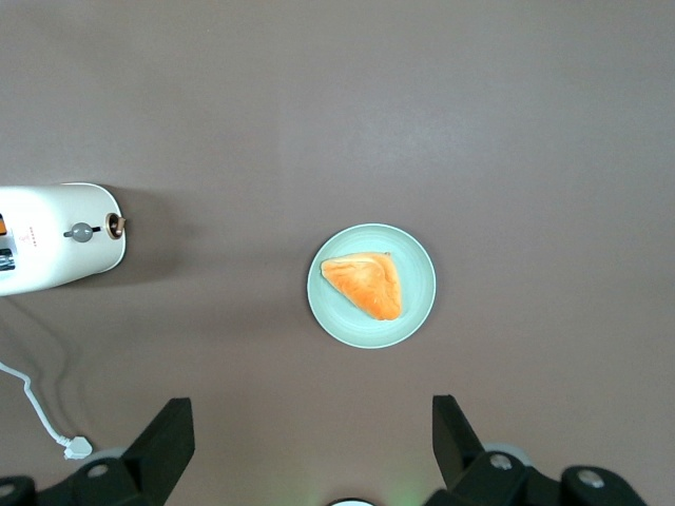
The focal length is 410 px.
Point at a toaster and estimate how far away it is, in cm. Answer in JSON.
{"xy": [58, 237], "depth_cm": 47.8}
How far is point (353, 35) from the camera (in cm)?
59.4
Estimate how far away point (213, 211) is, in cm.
62.9
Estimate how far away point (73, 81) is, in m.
0.595
